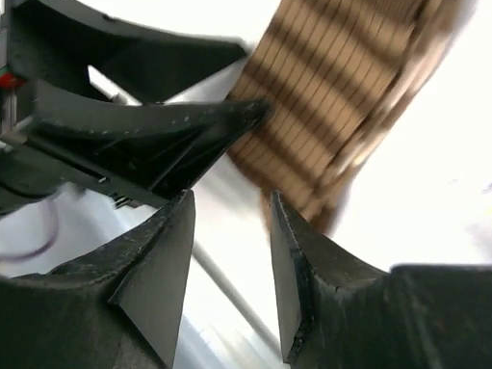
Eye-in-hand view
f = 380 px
axial distance tip to the striped cloth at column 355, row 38: 8.0 centimeters
the striped cloth lateral displacement from the jaws: 5.9 centimeters to the right
